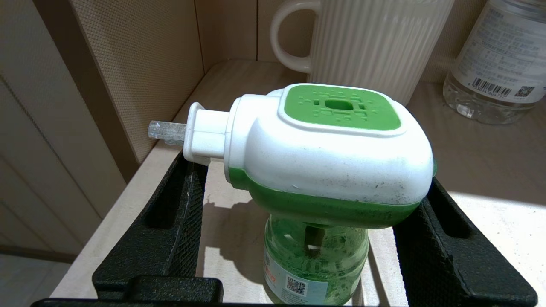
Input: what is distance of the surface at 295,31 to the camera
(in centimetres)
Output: 22.4 centimetres.
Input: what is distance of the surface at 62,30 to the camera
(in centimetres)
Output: 12.6 centimetres.
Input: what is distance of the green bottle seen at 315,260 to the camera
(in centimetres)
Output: 9.3 centimetres.
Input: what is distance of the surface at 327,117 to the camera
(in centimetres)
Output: 6.9 centimetres.
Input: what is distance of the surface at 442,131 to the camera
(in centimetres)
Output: 22.6 centimetres.
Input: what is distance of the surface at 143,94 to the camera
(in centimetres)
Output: 17.7 centimetres.
